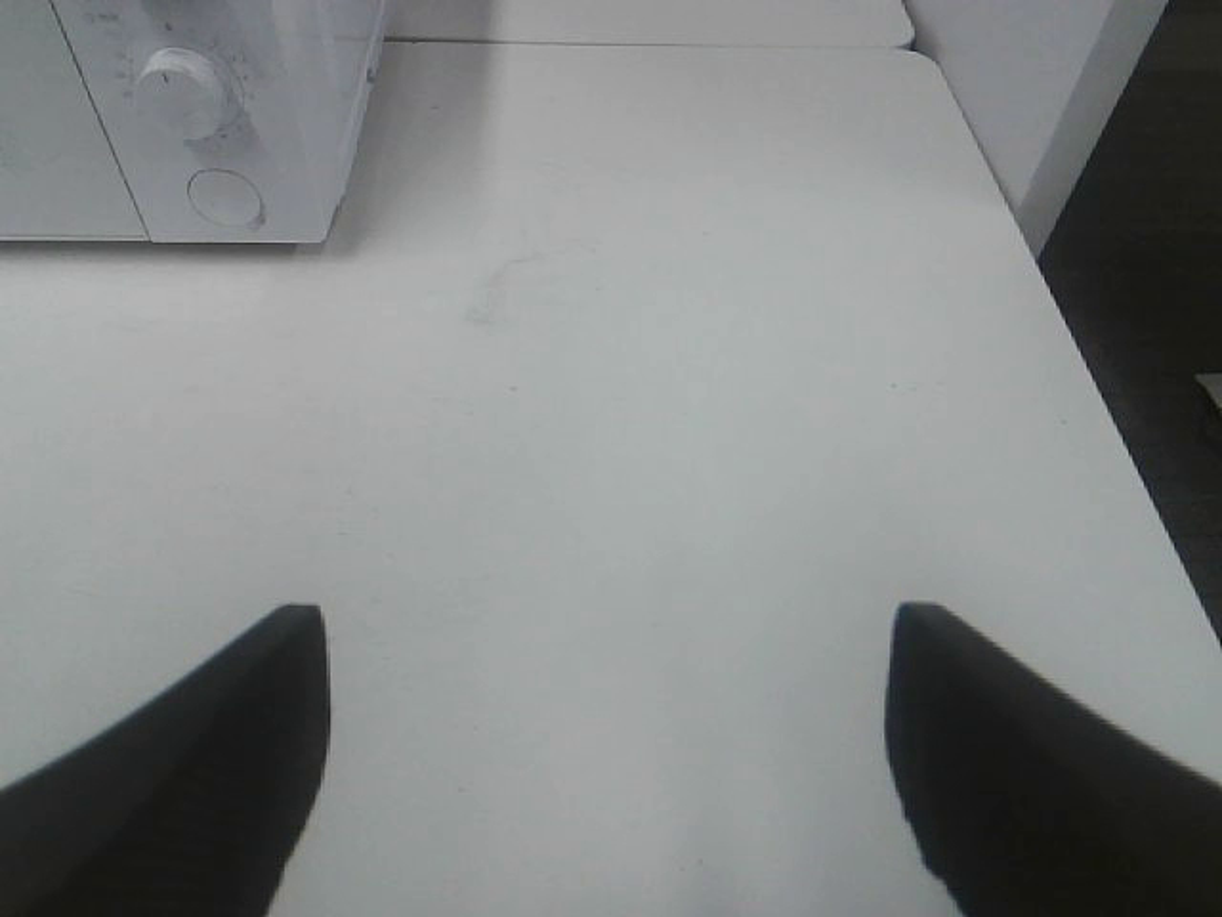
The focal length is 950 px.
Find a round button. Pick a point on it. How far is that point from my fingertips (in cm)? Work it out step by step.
Where the fingertips would meet: pixel (613, 669), depth ≈ 12.0 cm
Round button: pixel (222, 195), depth ≈ 48.7 cm
Forward = object depth - fingertip depth = 48.7 - 12.0 = 36.7 cm
Right of the fingertips ≈ -19.8 cm
Down from the fingertips ≈ -14.6 cm
Distance = √(forward² + right² + down²) = √(36.7² + (-19.8)² + (-14.6)²) = 44.2 cm
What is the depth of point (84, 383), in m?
0.47
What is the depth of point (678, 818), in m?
0.34
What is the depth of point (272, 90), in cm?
44.5
